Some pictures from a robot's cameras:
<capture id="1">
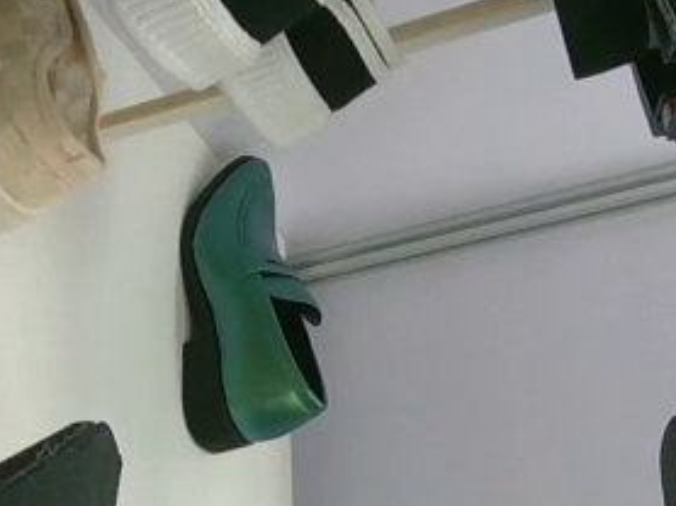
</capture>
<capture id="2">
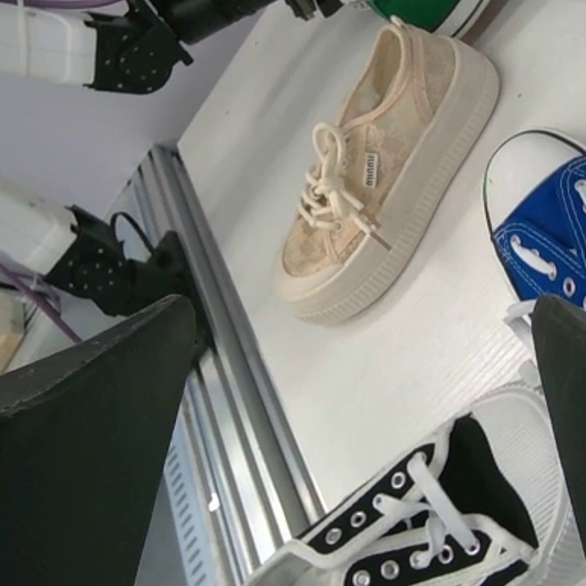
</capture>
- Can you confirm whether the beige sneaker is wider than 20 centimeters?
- No
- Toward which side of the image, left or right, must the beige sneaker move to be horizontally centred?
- Left
